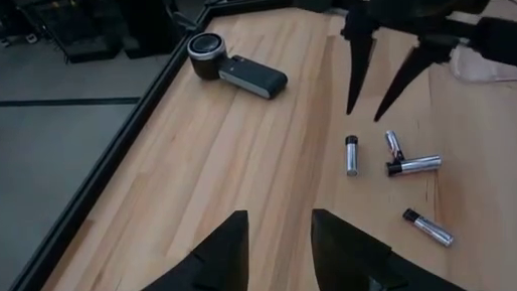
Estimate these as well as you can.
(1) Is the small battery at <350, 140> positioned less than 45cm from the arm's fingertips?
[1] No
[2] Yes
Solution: [2]
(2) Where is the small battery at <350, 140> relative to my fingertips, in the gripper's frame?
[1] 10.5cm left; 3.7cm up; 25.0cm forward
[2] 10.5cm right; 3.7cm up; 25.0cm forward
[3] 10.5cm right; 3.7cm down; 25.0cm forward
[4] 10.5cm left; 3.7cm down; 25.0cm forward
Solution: [3]
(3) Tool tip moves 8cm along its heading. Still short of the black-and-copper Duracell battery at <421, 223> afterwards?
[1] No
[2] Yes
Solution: [2]
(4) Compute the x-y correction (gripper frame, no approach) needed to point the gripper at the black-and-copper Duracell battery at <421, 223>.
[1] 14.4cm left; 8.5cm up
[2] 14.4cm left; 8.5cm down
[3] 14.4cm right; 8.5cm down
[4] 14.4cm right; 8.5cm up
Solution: [3]
